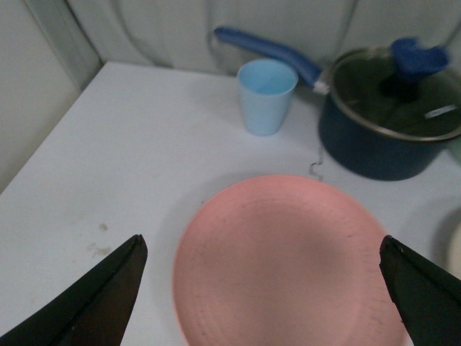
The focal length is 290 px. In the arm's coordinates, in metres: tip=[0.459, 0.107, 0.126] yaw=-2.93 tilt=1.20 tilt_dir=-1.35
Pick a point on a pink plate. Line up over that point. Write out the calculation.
Pink plate: pixel (277, 259)
Where the gripper would land: (236, 343)
Offset right in the image ≈ 0.045 m
Offset up in the image ≈ 0.078 m
Image right, in the arm's axes = (cos(yaw), sin(yaw)) = (cos(-2.93), sin(-2.93)) = (-0.978, -0.210)
Image up, in the arm's axes = (-sin(yaw), cos(yaw)) = (0.210, -0.978)
Move = offset right * image right + offset up * image up = 0.045 * (-0.978, -0.210) + 0.078 * (0.210, -0.978) = (-0.028, -0.086) m
Target = tip + move = (0.459, 0.107) + (-0.028, -0.086) = (0.431, 0.021) m
Distance to move = sqrt((-0.028)^2 + (-0.086)^2) = 0.090 m
Lined up already (within 0.02 m)? 0.090 >= 0.02, so no
